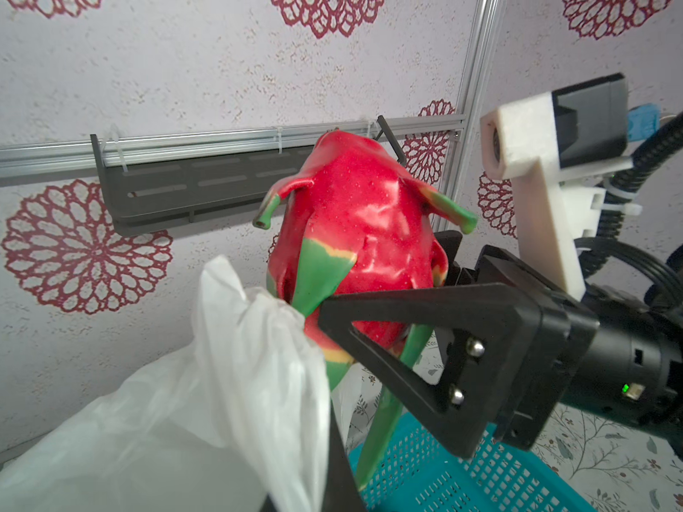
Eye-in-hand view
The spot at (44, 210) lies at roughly 355 millimeters from the camera.
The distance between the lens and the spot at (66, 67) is 316 millimeters.
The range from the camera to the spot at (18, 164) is 304 millimeters.
